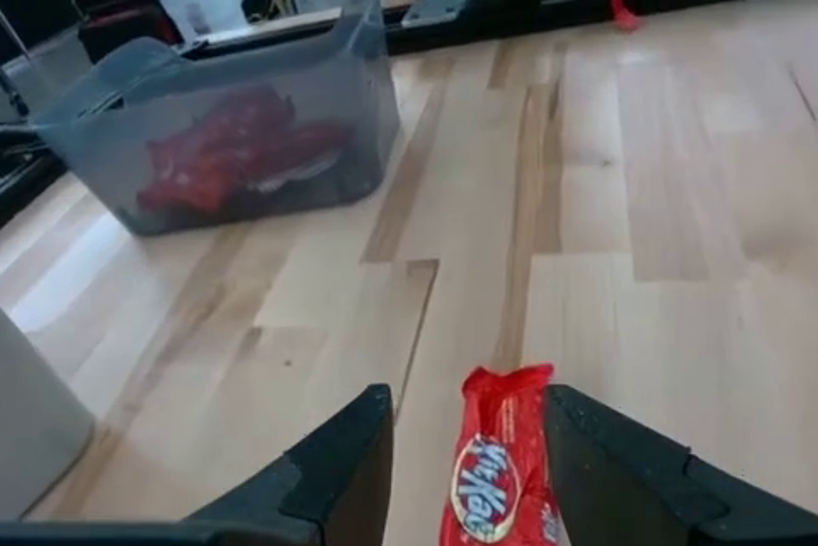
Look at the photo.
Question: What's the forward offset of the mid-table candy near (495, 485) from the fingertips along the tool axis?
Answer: 4.0 cm

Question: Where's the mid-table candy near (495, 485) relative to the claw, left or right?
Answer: right

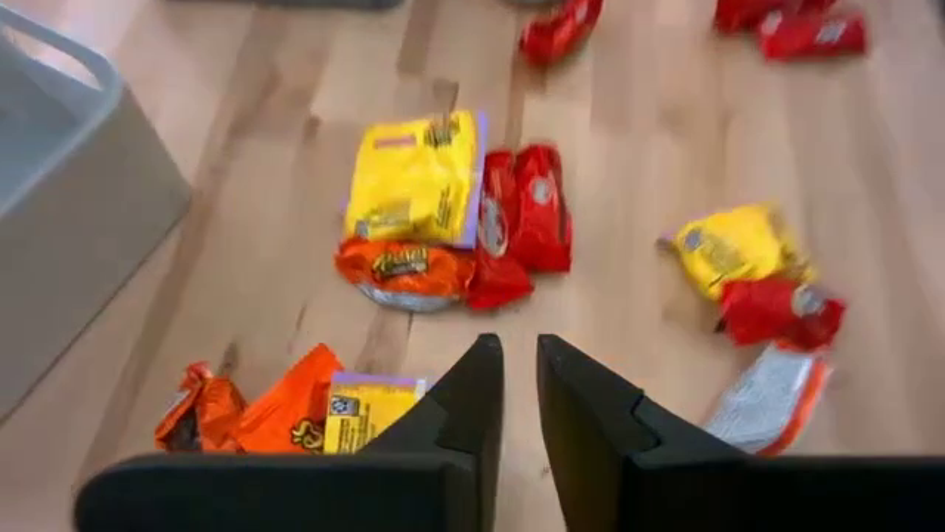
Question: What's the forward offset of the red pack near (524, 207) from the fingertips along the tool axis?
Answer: 15.4 cm

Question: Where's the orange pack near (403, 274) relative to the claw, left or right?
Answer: left

